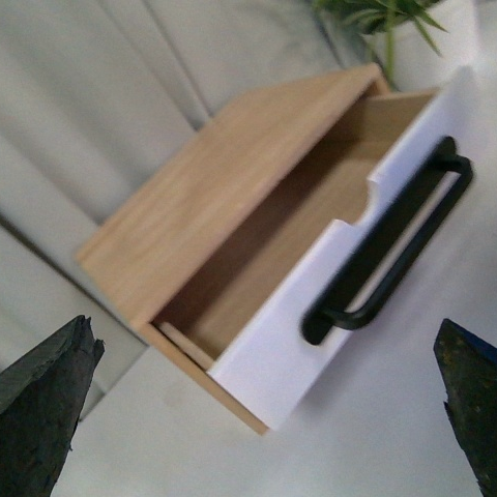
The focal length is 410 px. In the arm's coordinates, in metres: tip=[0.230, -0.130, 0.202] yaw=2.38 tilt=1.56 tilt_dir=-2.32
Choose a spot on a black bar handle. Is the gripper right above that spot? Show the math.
Black bar handle: at (413, 251)
Spot straight below the gripper: (412, 491)
Offset right in the image ~ 0.052 m
Offset up in the image ~ 0.167 m
Image right, in the arm's axes = (cos(yaw), sin(yaw)) = (cos(2.38), sin(2.38)) = (-0.724, 0.690)
Image up, in the arm's axes = (-sin(yaw), cos(yaw)) = (-0.690, -0.724)
Move = offset right * image right + offset up * image up = 0.052 * (-0.724, 0.690) + 0.167 * (-0.690, -0.724) = (-0.153, -0.085) m
Goal = tip + move = (0.230, -0.130) + (-0.153, -0.085) = (0.077, -0.215) m
Distance to move = sqrt((-0.153)**2 + (-0.085)**2) = 0.175 m
Lined up (within 0.02 m)? 0.175 >= 0.02, so no
